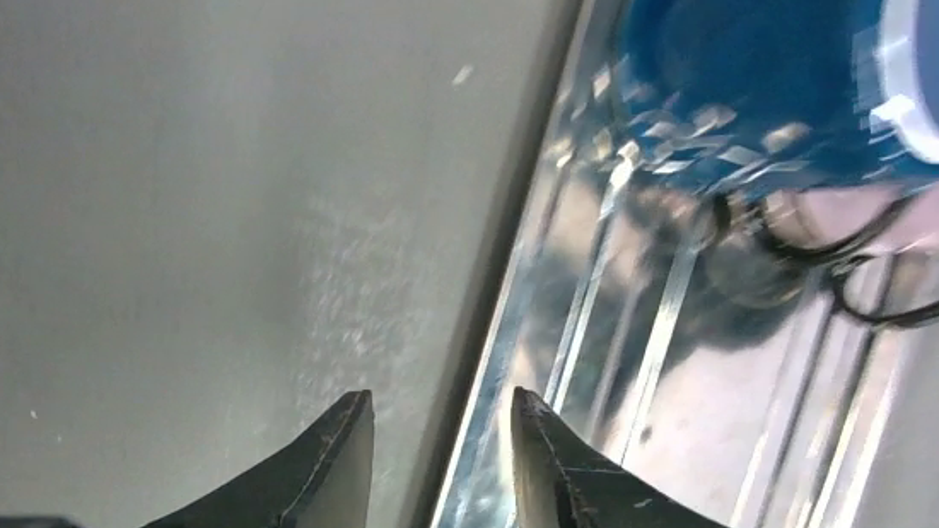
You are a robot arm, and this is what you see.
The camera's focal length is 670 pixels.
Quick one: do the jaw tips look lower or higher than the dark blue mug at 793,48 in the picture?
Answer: Lower.
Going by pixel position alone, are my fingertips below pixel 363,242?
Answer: Yes.
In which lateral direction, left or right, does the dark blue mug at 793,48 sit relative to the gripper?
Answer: Right.
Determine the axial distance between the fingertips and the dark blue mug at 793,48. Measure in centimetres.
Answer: 8.7 centimetres.
